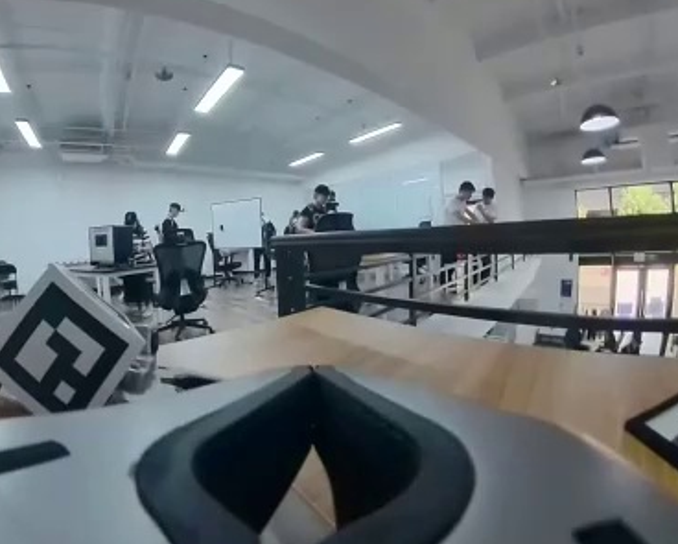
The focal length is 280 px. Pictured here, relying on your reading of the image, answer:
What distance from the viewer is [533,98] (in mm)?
3932

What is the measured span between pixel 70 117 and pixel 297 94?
162.54 inches

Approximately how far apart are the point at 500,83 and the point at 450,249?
516.0 centimetres

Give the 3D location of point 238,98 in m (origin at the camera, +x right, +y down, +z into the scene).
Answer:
(-1.687, -2.927, 3.973)

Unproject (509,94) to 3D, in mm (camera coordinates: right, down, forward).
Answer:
(3143, -3042, 4007)

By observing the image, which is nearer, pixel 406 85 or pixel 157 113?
pixel 406 85

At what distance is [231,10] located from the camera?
93.4 cm

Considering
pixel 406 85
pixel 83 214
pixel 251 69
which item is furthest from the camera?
pixel 83 214

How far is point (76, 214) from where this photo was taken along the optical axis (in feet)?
11.964

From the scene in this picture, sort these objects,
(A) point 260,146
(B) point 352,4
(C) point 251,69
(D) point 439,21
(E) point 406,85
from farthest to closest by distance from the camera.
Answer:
1. (A) point 260,146
2. (C) point 251,69
3. (D) point 439,21
4. (E) point 406,85
5. (B) point 352,4

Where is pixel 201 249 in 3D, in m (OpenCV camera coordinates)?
(-1.333, -0.193, 2.511)

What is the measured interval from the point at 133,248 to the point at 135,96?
2.704 metres

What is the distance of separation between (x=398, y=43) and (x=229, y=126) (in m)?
4.163

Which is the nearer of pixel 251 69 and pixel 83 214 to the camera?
pixel 251 69

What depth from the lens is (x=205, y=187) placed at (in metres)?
5.110

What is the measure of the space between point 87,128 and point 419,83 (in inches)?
212.89

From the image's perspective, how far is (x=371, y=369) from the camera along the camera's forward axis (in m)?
0.528

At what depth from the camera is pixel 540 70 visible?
3346mm

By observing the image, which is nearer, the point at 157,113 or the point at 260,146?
the point at 157,113

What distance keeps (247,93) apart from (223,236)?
259.5 centimetres

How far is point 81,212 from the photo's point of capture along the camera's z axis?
12.172ft

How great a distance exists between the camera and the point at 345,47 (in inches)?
57.68

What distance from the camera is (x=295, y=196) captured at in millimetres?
5760
